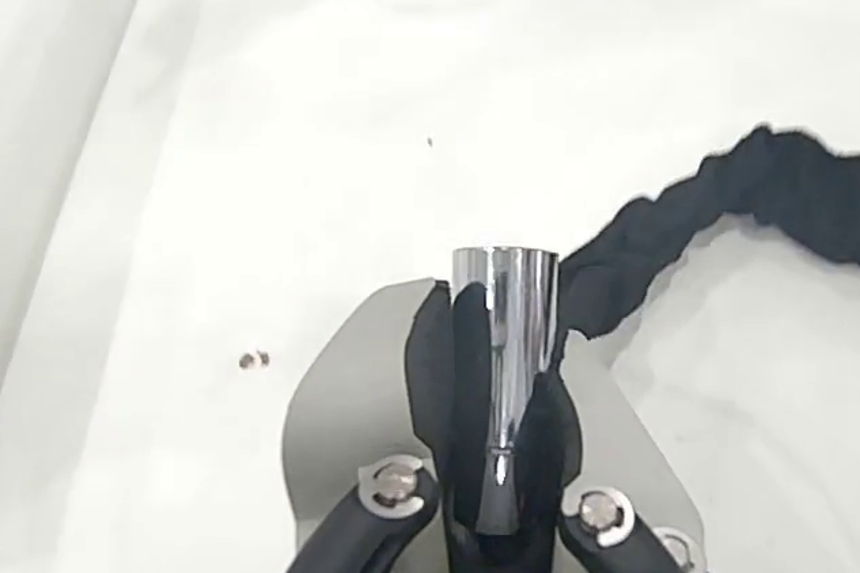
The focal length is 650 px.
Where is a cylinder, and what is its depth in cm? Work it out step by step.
Pixel: (504, 287)
Opposite edges: (500, 534), (505, 247)
Size in pixels = √((505 − 500)² + (534 − 247)²) = 287 px
Physical size ≈ 4.8 cm
Distance from the camera = focal length × physical size / size in pixels = 650 × 4.8 / 287 = 10.9 cm
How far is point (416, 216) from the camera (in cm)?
22.4
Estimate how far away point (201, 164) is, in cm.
24.3
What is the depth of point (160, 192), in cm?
23.7
